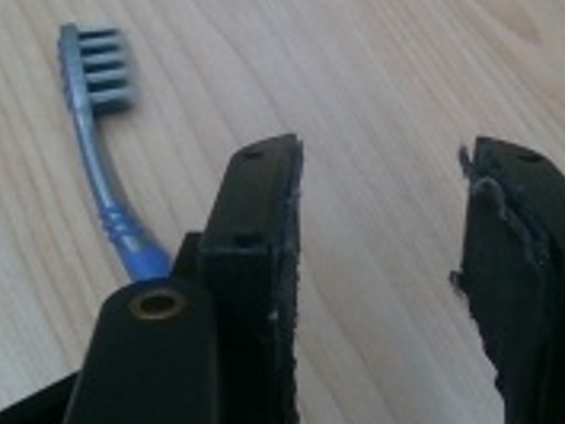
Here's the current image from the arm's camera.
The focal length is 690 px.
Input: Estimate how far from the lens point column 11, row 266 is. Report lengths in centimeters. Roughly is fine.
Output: 18
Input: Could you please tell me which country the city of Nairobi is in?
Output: Nairobi is in Kenya.
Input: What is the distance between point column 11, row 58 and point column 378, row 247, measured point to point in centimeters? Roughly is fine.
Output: 12
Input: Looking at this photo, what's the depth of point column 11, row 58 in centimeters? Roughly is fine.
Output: 20
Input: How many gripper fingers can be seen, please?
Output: Two gripper fingers.
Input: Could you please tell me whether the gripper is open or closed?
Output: The gripper is open.
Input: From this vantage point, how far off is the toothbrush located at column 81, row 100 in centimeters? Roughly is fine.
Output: 19
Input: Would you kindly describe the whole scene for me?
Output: A blue toothbrush with greyish bristles lies on a pale wood-grain surface, towards the left of the view. Part of a black gripper with worn, rough inner edges is in the foreground. The picture is slightly blurry.
